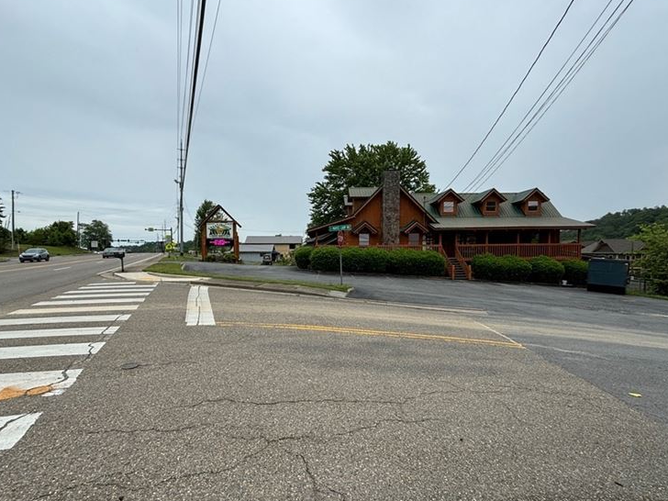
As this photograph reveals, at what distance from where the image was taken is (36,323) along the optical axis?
5.81m

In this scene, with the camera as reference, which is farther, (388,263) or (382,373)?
(388,263)

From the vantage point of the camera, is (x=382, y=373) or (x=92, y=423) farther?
(x=382, y=373)

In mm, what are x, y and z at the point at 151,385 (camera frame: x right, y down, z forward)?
(-2072, 1544, 3513)

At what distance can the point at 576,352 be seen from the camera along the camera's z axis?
6.14 m

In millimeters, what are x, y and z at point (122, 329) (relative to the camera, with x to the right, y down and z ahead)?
(-3859, 1460, 5656)

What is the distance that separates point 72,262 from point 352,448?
33.0 metres

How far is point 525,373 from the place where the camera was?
185 inches

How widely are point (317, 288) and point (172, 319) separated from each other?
279 inches

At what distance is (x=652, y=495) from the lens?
7.78 ft

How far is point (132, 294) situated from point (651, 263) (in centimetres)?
3058

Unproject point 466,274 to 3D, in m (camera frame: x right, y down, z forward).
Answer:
(9.17, 1.81, 23.52)

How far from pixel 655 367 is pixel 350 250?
55.6 feet

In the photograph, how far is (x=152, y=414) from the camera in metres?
2.93

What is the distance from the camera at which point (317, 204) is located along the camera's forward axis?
1875 inches

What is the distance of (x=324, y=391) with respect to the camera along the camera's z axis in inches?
143

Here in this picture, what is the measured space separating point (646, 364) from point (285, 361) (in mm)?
6030

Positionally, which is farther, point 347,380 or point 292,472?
point 347,380

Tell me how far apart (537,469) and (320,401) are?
1904 mm

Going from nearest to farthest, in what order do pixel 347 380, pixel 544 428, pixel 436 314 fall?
1. pixel 544 428
2. pixel 347 380
3. pixel 436 314

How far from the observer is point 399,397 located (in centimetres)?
362

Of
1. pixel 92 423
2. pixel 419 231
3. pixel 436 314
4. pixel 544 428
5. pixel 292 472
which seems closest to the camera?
pixel 292 472

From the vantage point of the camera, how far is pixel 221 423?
2844 mm
